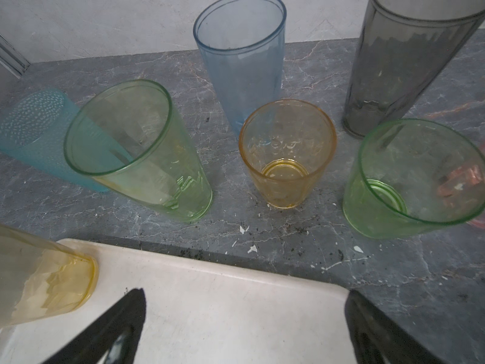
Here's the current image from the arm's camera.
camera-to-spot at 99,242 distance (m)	0.268
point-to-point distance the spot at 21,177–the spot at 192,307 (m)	0.366
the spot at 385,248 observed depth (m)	0.206
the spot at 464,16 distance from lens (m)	0.136
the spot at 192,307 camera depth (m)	0.213
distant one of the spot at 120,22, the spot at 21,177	spot at 120,22
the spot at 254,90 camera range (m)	0.197
